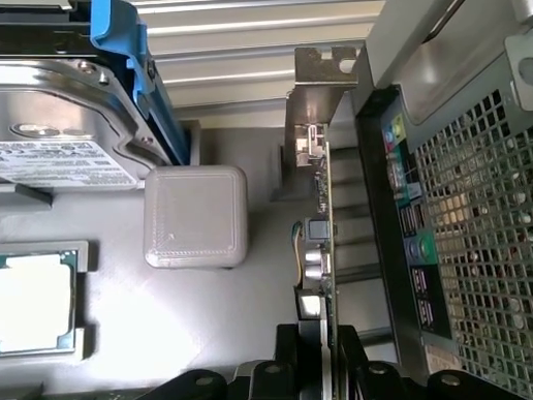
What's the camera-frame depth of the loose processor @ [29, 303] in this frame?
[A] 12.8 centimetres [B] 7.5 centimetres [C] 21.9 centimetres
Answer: [C] 21.9 centimetres
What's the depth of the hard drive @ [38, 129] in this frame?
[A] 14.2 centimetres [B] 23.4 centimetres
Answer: [A] 14.2 centimetres
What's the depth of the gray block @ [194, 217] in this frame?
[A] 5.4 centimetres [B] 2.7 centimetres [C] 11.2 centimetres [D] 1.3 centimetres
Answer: [C] 11.2 centimetres
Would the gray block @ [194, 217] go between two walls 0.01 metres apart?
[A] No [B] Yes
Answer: [A] No
